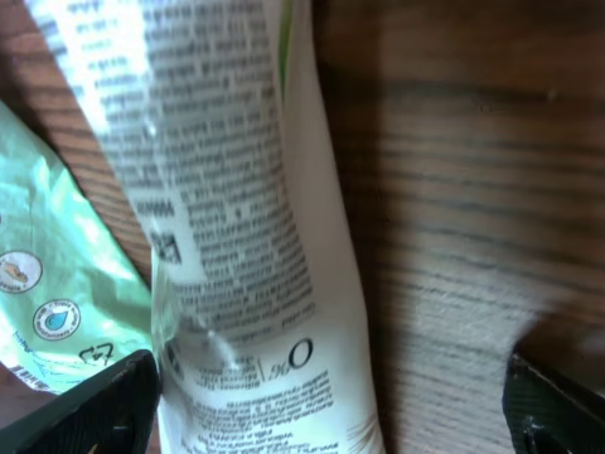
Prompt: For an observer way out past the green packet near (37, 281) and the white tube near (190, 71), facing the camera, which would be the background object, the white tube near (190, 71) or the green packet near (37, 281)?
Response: the white tube

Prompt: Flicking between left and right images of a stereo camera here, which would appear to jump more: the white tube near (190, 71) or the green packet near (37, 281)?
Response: the white tube

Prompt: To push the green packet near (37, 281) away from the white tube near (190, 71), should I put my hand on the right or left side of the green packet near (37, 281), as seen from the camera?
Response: right

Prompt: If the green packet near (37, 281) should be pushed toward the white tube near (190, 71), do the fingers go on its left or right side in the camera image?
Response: left

